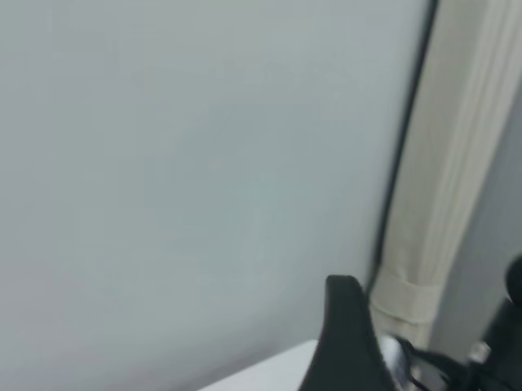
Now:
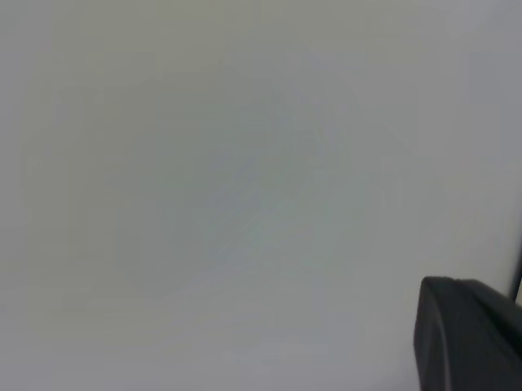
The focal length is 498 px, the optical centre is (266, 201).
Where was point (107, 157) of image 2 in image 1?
out of view
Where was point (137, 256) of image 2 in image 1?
out of view
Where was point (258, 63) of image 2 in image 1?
out of view
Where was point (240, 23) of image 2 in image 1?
out of view
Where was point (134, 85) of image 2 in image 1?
out of view
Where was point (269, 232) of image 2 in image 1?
[105, 186]
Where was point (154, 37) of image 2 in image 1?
out of view
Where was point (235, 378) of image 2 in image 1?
[90, 354]
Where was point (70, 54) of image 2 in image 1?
out of view
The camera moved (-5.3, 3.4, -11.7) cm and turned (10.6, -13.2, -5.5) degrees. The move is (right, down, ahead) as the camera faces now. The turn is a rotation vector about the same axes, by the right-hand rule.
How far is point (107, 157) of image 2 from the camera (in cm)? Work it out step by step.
Same point in image 1: out of view, so can't triangulate
Depth ≈ 56.4 cm
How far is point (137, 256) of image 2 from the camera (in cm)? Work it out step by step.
Same point in image 1: out of view, so can't triangulate
Depth ≈ 61.6 cm
